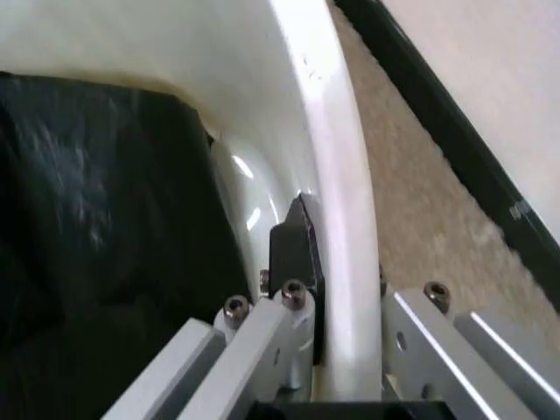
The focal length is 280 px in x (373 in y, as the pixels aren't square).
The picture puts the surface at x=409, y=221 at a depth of 346 mm.
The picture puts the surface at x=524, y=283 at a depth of 339 mm.
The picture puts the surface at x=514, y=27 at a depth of 219 mm.
